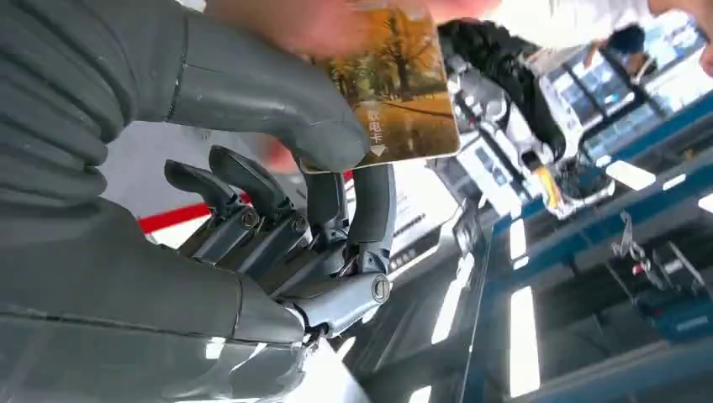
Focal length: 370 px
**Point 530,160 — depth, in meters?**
1.51 meters

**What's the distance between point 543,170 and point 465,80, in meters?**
0.52 meters

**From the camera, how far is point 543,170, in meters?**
1.57 meters

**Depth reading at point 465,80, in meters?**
1.56 meters

